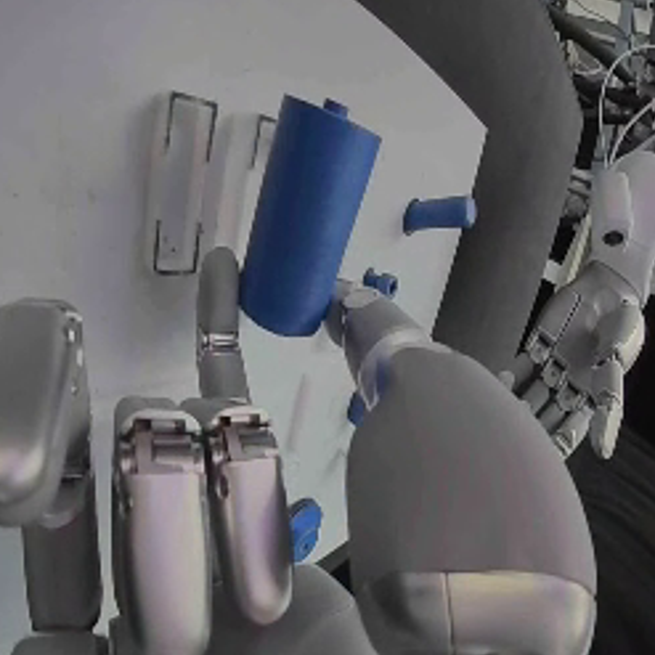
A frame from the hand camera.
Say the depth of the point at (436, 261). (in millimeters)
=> I'd estimate 293 millimeters.
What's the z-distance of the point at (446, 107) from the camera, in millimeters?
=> The depth is 238 millimeters.
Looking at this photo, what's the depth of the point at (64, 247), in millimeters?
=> Somewhere near 107 millimeters.
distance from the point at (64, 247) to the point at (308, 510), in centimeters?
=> approx 23.5 centimeters
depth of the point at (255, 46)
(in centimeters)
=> The depth is 13.3 centimeters.
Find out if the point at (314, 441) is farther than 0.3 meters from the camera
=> nope
